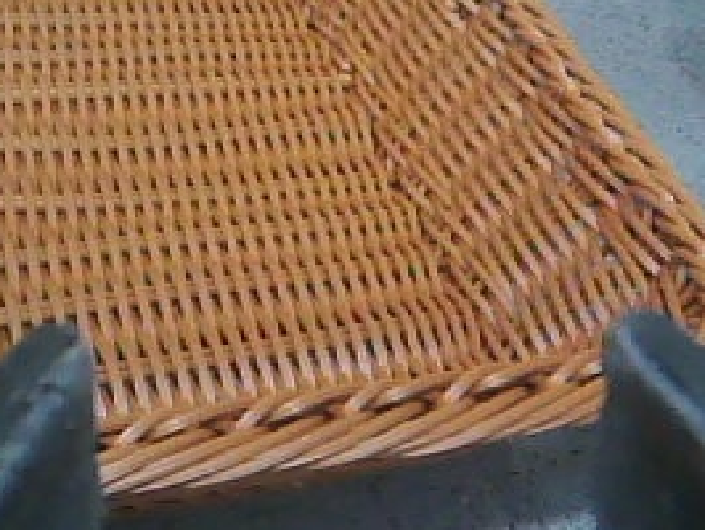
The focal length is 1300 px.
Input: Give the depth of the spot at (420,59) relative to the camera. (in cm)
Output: Depth: 39.1cm.
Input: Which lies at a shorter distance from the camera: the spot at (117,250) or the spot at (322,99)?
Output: Should be the spot at (117,250).
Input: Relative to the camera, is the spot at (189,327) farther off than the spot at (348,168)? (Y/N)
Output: N
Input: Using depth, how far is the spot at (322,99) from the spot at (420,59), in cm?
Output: Straight line: 3.4cm.
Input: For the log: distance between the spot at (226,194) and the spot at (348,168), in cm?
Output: They're about 4.1cm apart.
